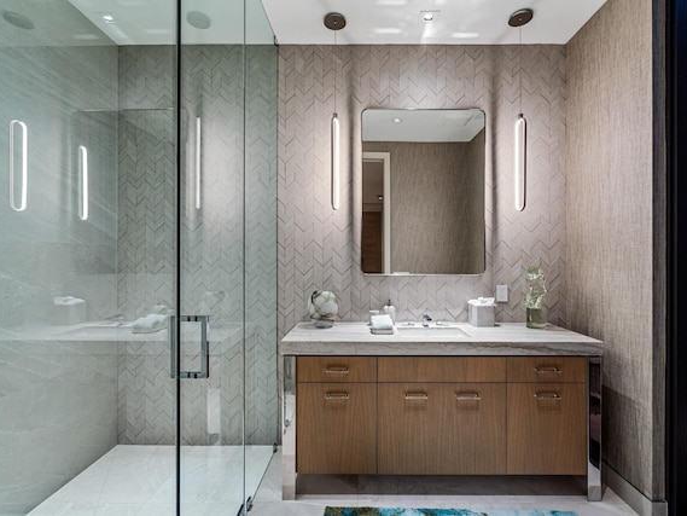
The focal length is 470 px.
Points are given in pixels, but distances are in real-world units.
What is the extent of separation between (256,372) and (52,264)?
5.40 feet

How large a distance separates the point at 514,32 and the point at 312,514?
288 centimetres

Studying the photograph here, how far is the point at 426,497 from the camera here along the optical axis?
7.78 ft

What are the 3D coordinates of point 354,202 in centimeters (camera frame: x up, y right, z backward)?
(35, 7, -296)

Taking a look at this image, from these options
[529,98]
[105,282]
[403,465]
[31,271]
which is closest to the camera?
[31,271]

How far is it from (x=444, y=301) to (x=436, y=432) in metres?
0.88

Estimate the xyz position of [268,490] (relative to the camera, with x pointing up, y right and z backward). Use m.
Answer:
(-1.22, -0.39, -2.46)

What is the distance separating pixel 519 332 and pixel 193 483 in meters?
1.80

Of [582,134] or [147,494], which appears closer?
[147,494]

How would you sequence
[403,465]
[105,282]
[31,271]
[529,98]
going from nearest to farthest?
[31,271], [105,282], [403,465], [529,98]

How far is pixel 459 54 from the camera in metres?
2.92

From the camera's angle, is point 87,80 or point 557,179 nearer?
point 87,80

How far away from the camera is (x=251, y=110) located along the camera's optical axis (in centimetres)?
230

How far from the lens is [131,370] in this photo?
1160mm

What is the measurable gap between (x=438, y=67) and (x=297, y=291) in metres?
1.68

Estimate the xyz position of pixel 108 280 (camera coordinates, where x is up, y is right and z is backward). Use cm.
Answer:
(-5, -54, -109)

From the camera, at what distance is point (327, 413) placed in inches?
92.7

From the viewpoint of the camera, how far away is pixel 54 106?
0.92 meters

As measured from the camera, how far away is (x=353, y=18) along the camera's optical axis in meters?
2.66

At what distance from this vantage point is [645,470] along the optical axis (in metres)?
2.12

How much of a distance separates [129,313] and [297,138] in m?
2.01

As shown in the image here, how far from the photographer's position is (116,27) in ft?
3.52

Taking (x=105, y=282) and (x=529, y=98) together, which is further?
(x=529, y=98)
